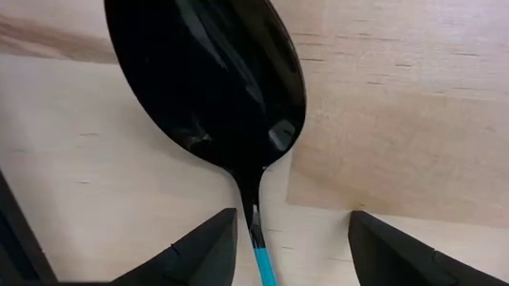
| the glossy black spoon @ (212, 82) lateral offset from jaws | left by 2.5cm |
